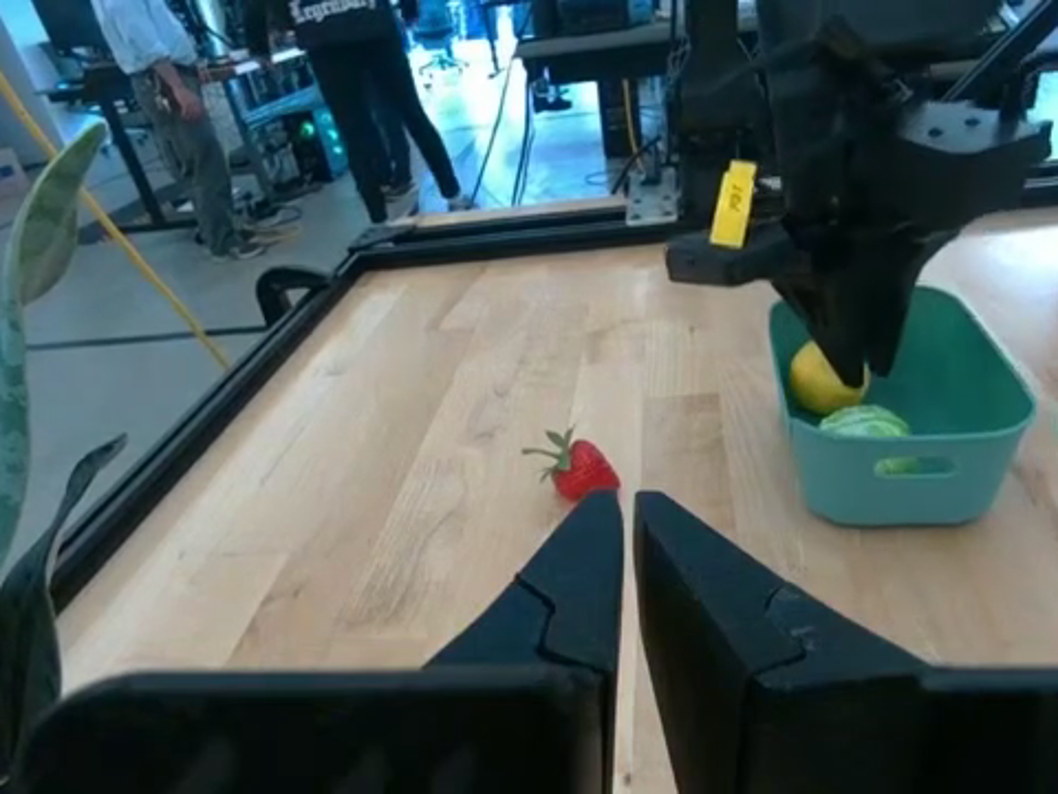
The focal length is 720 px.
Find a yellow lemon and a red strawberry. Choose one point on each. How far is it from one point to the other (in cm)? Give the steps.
Yellow lemon: pixel (821, 393), depth ≈ 38.9 cm
Red strawberry: pixel (583, 473), depth ≈ 37.2 cm
Offset across the image ≈ 13.7 cm
Depth offset = 38.9 − 37.2 = 1.7 cm
Total distance = √(offset across the image² + depth offset²) = √(13.7² + 1.7²) = 13.8 cm
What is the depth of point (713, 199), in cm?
68.0
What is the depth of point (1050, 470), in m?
0.35
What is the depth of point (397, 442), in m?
0.46
